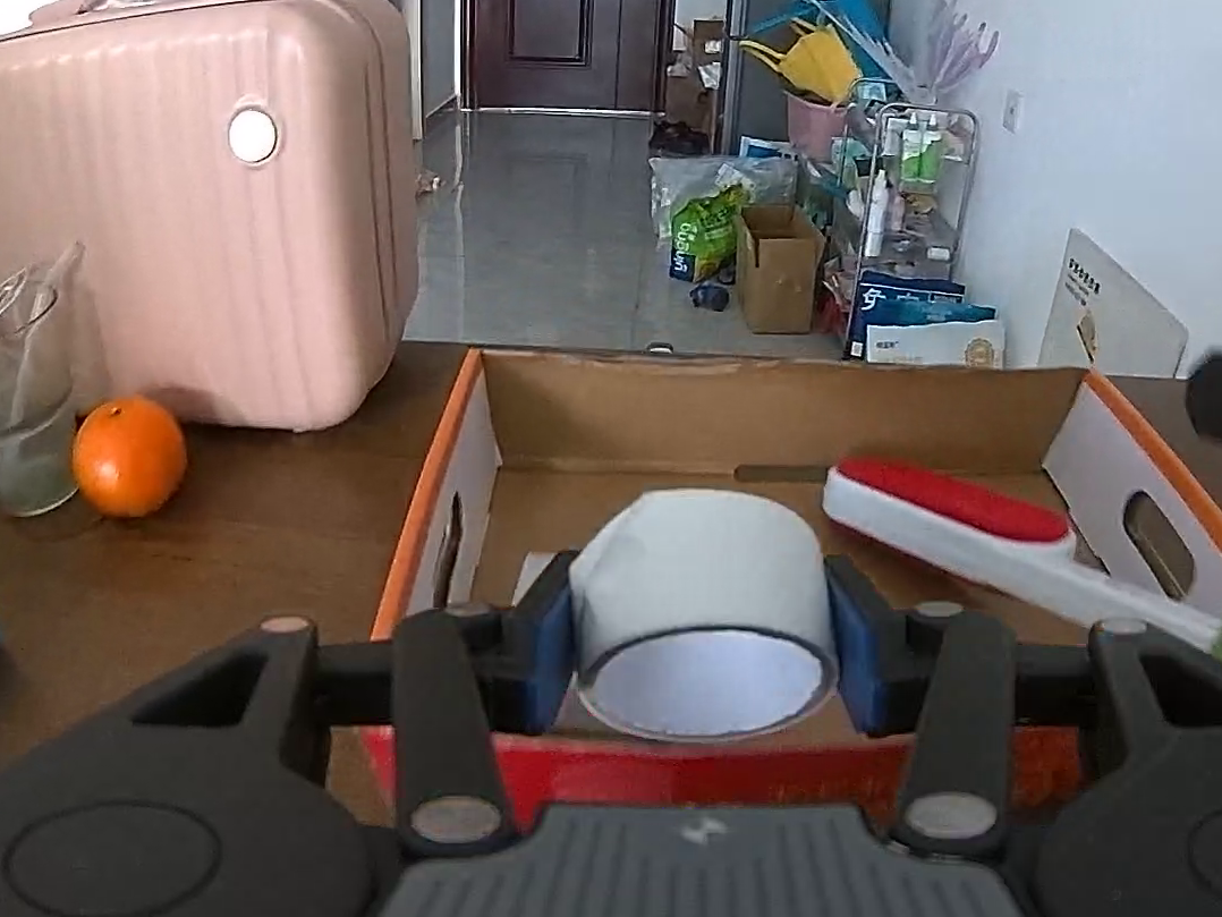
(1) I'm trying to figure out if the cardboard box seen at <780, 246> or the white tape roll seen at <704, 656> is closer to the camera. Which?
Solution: the white tape roll
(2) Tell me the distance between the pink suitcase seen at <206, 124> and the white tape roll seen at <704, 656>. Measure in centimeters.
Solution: 35.8 centimeters
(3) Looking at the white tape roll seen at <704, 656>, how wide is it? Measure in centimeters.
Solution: 3.8 centimeters
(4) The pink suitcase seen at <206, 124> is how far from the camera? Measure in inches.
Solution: 13.5 inches
